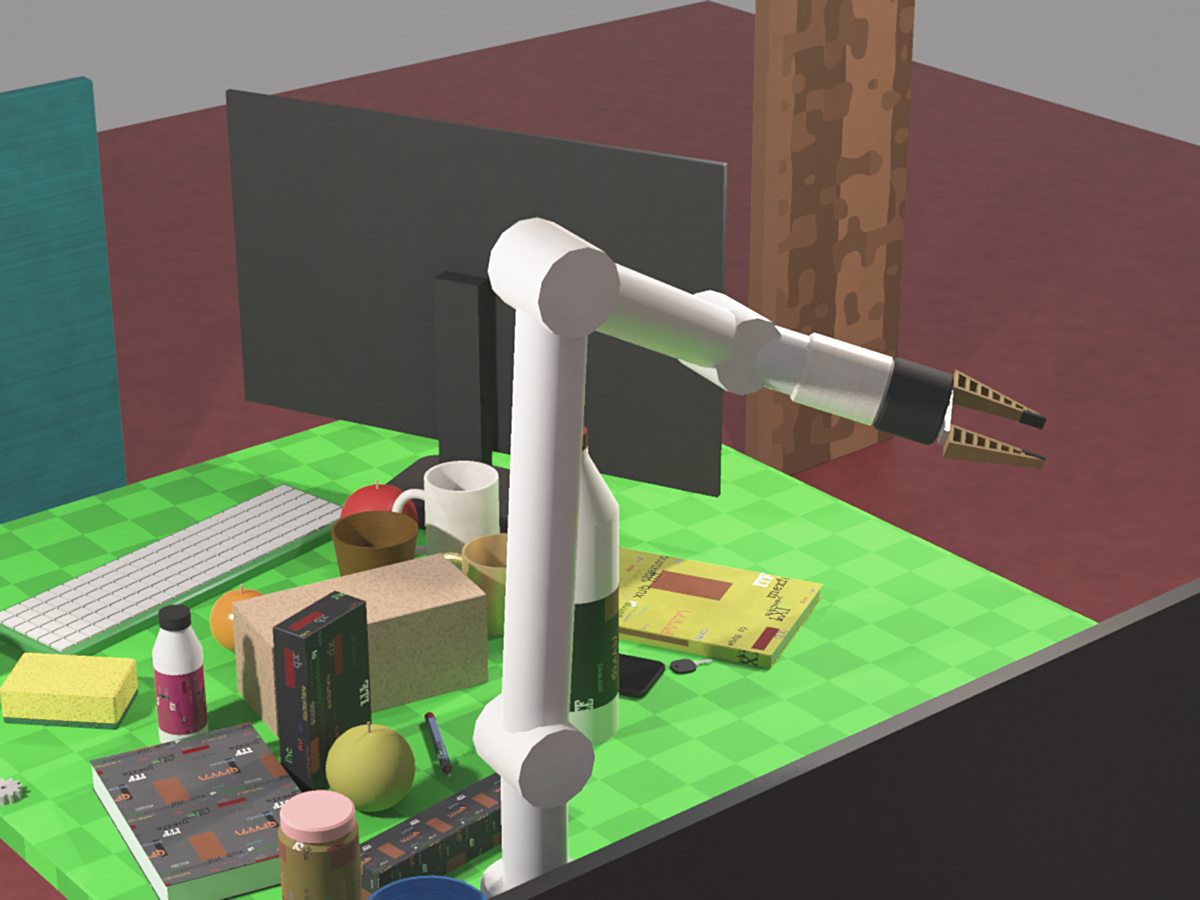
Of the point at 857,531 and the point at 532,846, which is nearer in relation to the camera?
the point at 532,846

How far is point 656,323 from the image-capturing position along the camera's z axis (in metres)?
2.12

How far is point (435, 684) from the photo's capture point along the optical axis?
8.359 ft

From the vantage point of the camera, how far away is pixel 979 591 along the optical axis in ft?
9.04

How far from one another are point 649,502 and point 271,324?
0.48 meters

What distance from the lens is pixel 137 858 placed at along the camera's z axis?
2.29 m

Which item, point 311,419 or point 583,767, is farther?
point 311,419

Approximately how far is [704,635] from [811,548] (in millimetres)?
260

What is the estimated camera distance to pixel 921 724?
228.5 centimetres

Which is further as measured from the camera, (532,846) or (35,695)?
(35,695)

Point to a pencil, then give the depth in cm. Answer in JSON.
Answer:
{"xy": [438, 743], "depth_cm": 245.2}

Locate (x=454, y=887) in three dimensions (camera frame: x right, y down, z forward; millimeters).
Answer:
(-123, 369, 2184)

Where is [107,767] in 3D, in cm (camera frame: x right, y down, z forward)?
(-45.1, 29.1, 237.5)

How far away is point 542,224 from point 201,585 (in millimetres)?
895

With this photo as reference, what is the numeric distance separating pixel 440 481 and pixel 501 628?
0.20m

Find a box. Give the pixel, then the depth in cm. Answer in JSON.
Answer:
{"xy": [435, 837], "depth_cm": 225.3}

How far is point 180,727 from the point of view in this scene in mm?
2454

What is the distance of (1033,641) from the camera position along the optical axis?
2.65 meters

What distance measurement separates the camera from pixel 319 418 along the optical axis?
5.51 m
